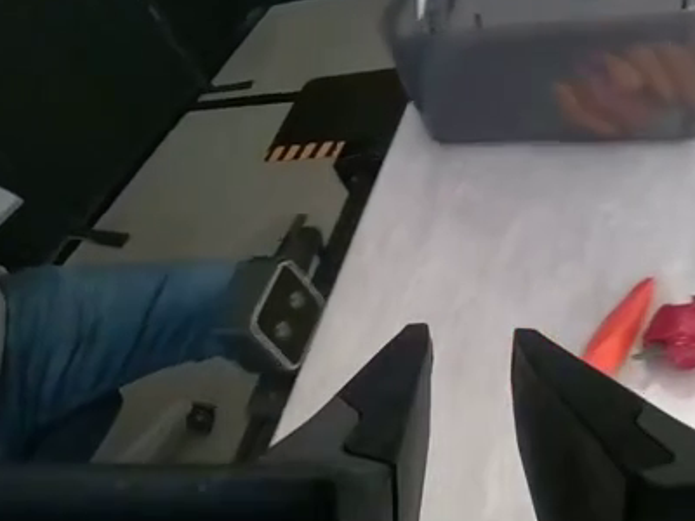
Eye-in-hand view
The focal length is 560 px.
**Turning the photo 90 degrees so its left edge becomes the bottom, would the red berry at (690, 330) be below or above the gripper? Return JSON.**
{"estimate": "above"}

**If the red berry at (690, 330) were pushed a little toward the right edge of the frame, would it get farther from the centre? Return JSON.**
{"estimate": "yes"}

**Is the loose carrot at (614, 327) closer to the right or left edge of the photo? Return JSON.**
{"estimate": "right"}

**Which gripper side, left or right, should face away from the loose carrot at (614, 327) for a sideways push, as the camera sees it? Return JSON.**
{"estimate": "left"}

